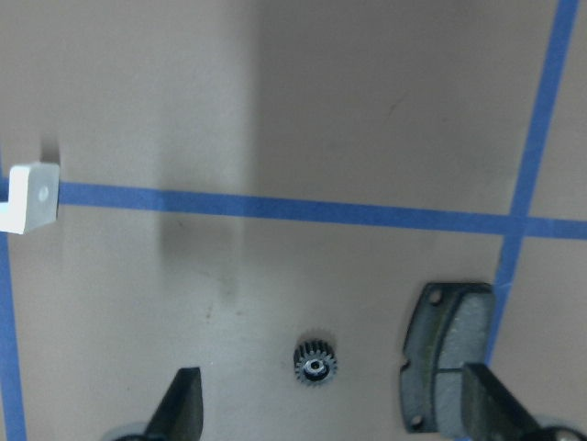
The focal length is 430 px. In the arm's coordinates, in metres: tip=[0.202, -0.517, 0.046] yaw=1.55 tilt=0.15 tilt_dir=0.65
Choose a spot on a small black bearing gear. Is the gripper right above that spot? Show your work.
Small black bearing gear: at (315, 360)
Where the gripper would land: (310, 311)
Error right in the picture ≈ 0.001 m
Error up in the picture ≈ -0.023 m
Picture right, in the arm's axes = (cos(yaw), sin(yaw)) = (cos(1.55), sin(1.55)) = (0.021, 1.000)
Picture up, in the arm's axes = (-sin(yaw), cos(yaw)) = (-1.000, 0.021)
Move = error right × picture right + error up × picture up = 0.001 × (0.021, 1.000) + (-0.023) × (-1.000, 0.021) = (0.023, 0.001) m
New position = tip + move = (0.202, -0.517) + (0.023, 0.001) = (0.225, -0.516) m
Distance to move = √(0.023² + 0.001²) = 0.023 m
Lined up (within 0.02 m)? 0.023 ≥ 0.02, so no
